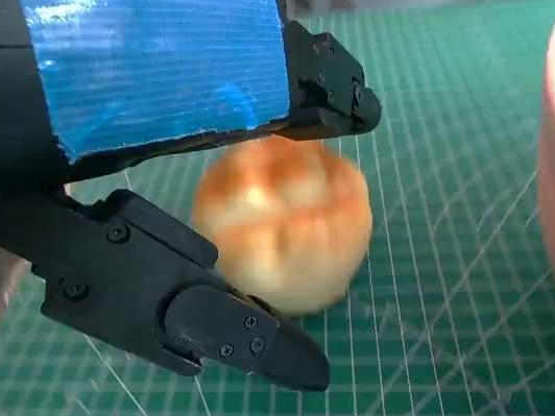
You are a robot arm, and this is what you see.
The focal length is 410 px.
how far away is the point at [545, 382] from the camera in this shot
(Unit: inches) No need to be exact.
5 inches.
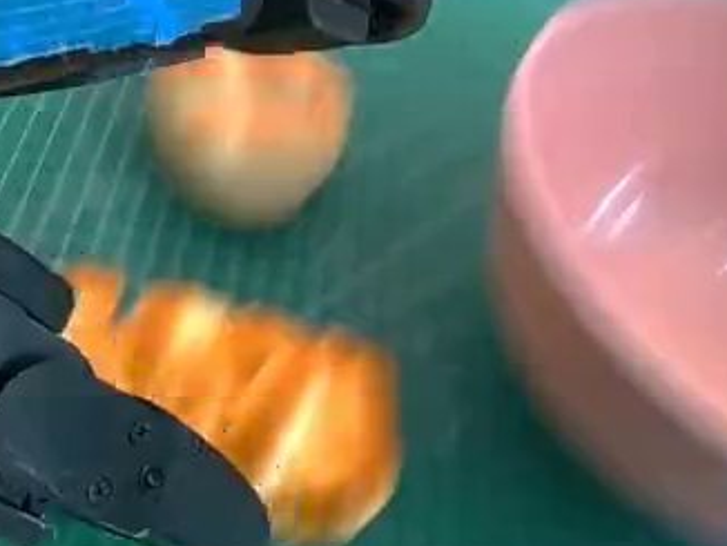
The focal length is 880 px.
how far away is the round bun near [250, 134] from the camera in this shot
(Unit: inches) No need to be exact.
11 inches.
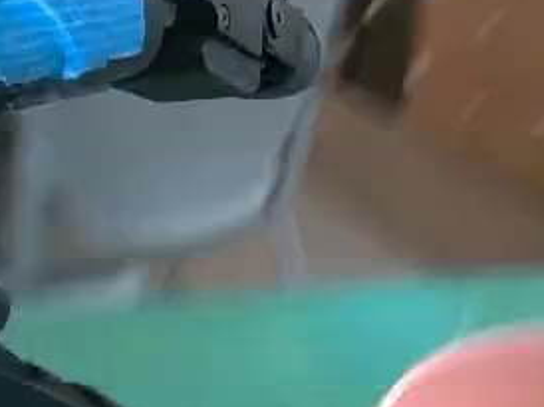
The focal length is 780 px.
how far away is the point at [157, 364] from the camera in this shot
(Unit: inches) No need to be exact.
15 inches.
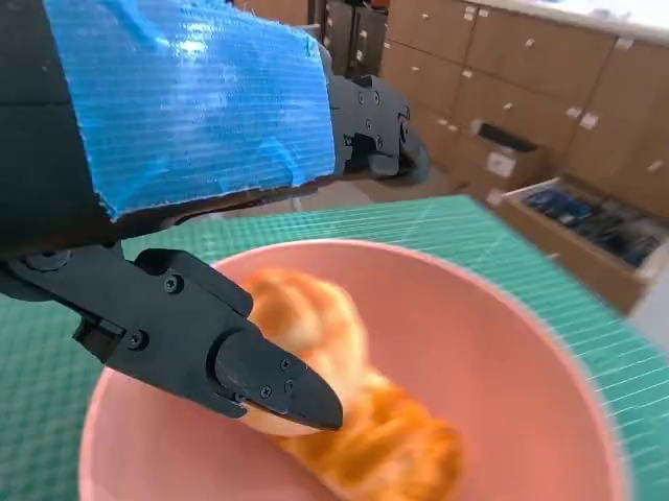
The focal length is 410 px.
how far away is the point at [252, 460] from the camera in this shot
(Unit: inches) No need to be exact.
8 inches.
